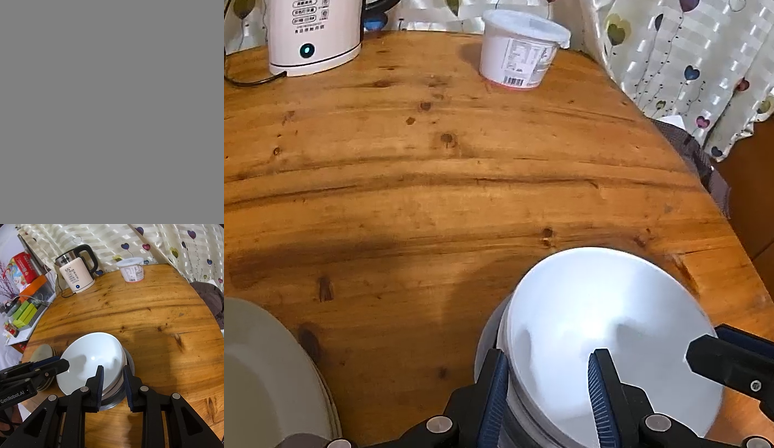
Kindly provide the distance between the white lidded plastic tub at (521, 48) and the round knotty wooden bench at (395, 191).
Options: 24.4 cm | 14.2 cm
24.4 cm
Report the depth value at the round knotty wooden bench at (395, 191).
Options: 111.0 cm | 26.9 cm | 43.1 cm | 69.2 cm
26.9 cm
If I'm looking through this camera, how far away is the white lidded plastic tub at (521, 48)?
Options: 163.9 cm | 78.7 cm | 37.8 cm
37.8 cm
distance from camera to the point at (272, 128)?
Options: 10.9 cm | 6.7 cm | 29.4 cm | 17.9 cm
29.4 cm
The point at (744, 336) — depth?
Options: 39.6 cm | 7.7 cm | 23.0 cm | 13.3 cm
13.3 cm
